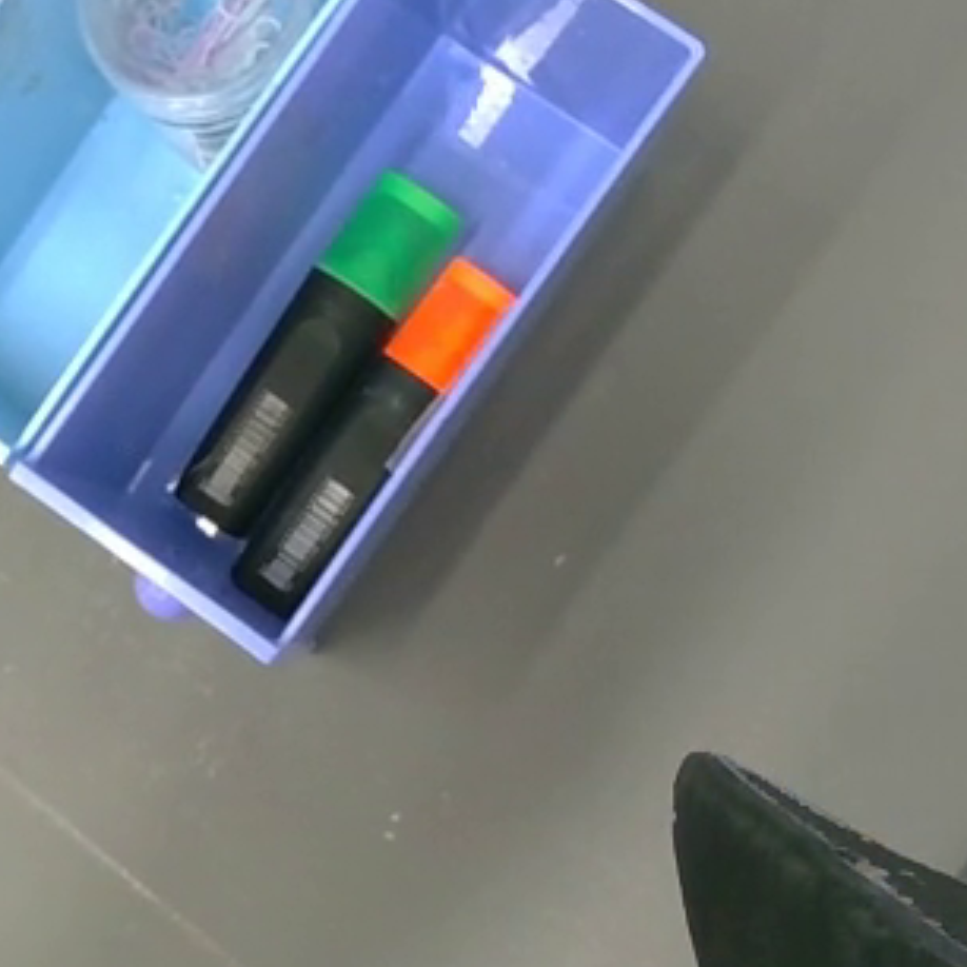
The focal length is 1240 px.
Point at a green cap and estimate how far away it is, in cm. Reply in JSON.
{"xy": [399, 238], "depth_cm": 33.1}
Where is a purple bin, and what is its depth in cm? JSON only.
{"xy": [481, 67], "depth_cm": 34.6}
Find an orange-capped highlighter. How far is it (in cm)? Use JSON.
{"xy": [462, 311], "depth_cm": 33.0}
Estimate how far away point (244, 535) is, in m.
0.344
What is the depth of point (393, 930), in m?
0.344
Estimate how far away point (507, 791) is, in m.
0.340
